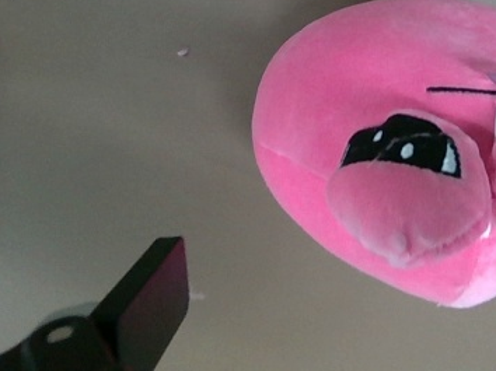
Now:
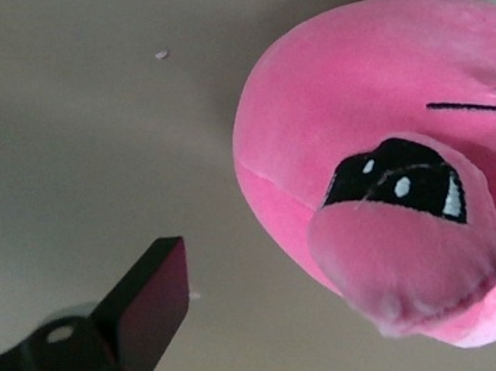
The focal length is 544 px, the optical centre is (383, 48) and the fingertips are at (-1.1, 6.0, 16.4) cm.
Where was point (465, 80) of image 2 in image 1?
[461, 68]
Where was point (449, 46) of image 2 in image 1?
[446, 40]
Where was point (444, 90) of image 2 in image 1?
[442, 76]
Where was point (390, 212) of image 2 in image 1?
[397, 168]
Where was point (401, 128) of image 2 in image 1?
[405, 107]
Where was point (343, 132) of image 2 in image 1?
[354, 113]
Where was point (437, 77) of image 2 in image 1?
[436, 65]
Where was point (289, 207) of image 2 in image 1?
[305, 180]
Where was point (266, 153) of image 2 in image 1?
[284, 133]
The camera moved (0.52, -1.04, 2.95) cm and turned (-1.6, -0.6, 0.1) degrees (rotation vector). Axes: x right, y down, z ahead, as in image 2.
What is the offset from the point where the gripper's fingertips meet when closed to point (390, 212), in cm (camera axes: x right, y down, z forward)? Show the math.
Match in image 1: (397, 168)
Lens distortion: small
Corrected for the turn = (397, 168) rotated by (1.6, 0.6, -0.1) degrees = (403, 152)
Parallax in y = 152 - 212 = -60 px
Pixels from centre = 152 - 48 = 104 px
Depth = (focal length * move down - pixels from centre * move ahead) / parallax = (544 * (-1.04) - 104 * 2.95) / (-60) = (-565.76 - 306.8) / (-60) = -872.56 / (-60) = 14.5 cm
Right of the camera = (x - centre x) * depth / focal length = (390 - 383) * 14.5 / 544 = 0.2 cm
Down from the camera = (y - centre y) * depth / focal length = (212 - 48) * 14.5 / 544 = 4.4 cm
From the fingertips = (right, down, depth) - fingertips = (0.2, 4.4, 14.5) - (-1.1, 6.0, 16.4) = (1.3, -1.6, -1.9) cm
Between the fingers? maybe
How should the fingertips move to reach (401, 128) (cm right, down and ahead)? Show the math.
Match in image 1: (405, 107)
Lens distortion: small
Corrected for the turn = (405, 107) rotated by (1.6, 0.6, -0.1) degrees = (411, 92)
Parallax in y = 92 - 128 = -36 px
Pixels from centre = 92 - 48 = 44 px
Depth = (focal length * move down - pixels from centre * move ahead) / parallax = (544 * (-1.04) - 44 * 2.95) / (-36) = (-565.76 - 129.8) / (-36) = -695.56 / (-36) = 19.3 cm
Right of the camera = (x - centre x) * depth / focal length = (401 - 383) * 19.3 / 544 = 0.6 cm
Down from the camera = (y - centre y) * depth / focal length = (128 - 48) * 19.3 / 544 = 2.8 cm
From the fingertips = (right, down, depth) - fingertips = (0.6, 2.8, 19.3) - (-1.1, 6.0, 16.4) = (1.7, -3.2, 2.9) cm
Between the fingers? no
